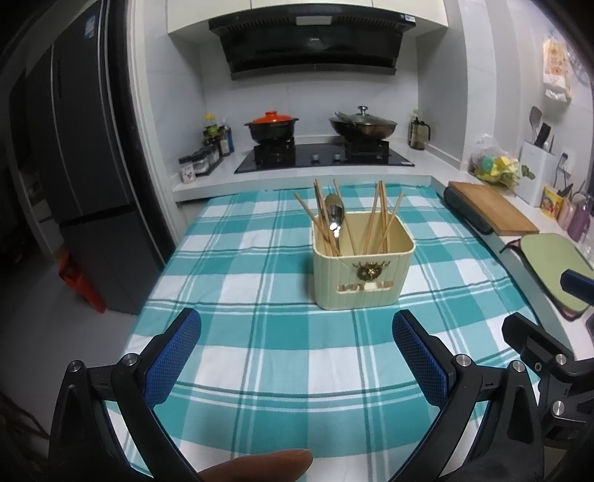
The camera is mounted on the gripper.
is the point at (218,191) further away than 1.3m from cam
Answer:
Nope.
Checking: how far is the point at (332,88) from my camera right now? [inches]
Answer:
40.7in.
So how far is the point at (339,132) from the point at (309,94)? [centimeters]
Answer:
37.5cm.
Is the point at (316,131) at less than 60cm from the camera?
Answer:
Nope.
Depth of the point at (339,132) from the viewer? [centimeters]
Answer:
92.6cm.
